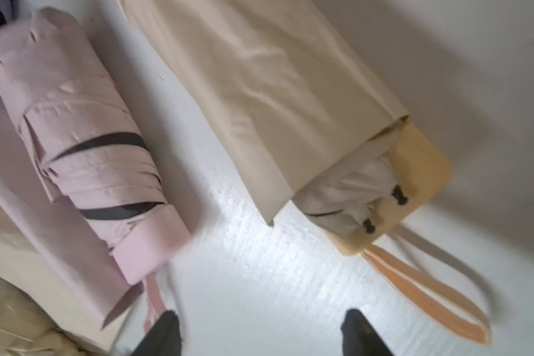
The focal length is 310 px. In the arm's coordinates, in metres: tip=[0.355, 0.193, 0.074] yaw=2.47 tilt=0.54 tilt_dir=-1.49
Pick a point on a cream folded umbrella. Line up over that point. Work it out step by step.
Cream folded umbrella: at (351, 188)
Spot straight below the gripper: (310, 250)
Offset right in the picture ≈ 0.023 m
Offset up in the picture ≈ 0.037 m
Picture right, in the arm's axes = (cos(yaw), sin(yaw)) = (cos(2.47), sin(2.47)) = (-0.783, 0.622)
Picture up, in the arm's axes = (-sin(yaw), cos(yaw)) = (-0.622, -0.783)
Move = offset right × picture right + offset up × picture up = 0.023 × (-0.783, 0.622) + 0.037 × (-0.622, -0.783) = (-0.041, -0.015) m
New position = tip + move = (0.355, 0.193) + (-0.041, -0.015) = (0.314, 0.178) m
Length of the move = √((-0.041)² + (-0.015)²) = 0.044 m
Lined up to begin with (within 0.02 m)? 0.044 ≥ 0.02, so no
